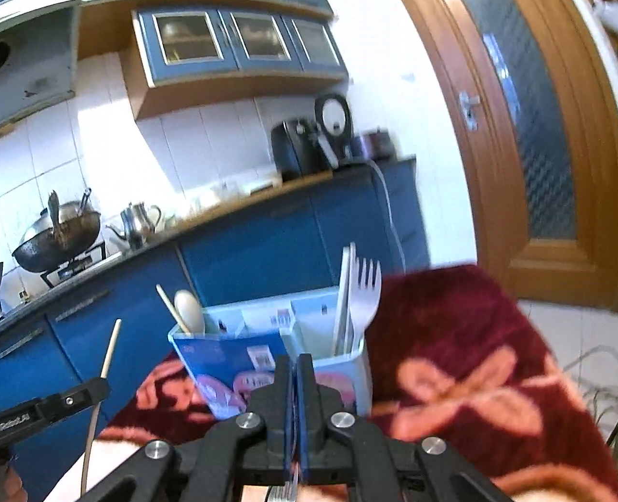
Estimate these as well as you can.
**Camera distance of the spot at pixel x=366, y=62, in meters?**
Approximately 1.356 meters.

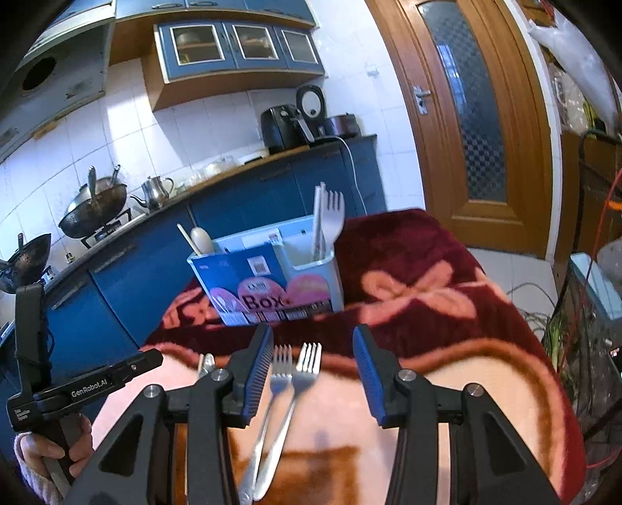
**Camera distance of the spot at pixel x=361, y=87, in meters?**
Approximately 1.173 meters.

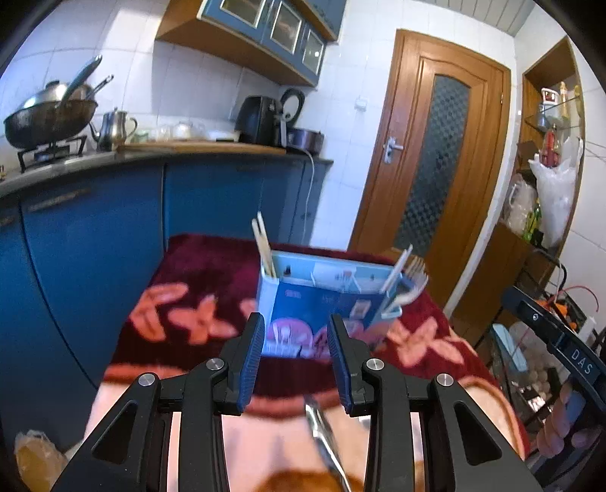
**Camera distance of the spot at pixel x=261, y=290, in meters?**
Approximately 0.239 meters.

